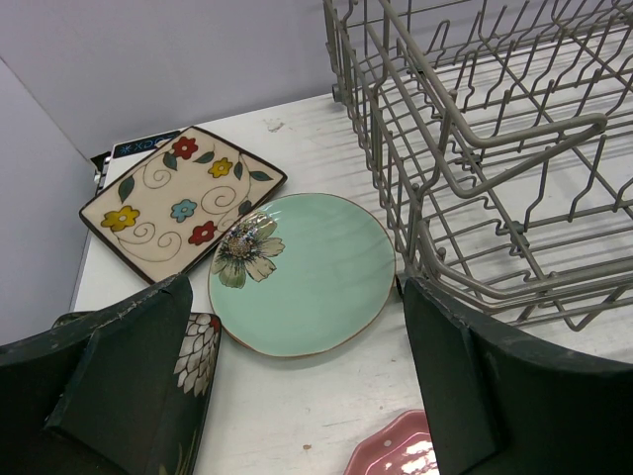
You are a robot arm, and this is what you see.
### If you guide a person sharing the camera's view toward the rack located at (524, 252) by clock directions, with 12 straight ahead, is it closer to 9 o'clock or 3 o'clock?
3 o'clock

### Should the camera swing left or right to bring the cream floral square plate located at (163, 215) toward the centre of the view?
left

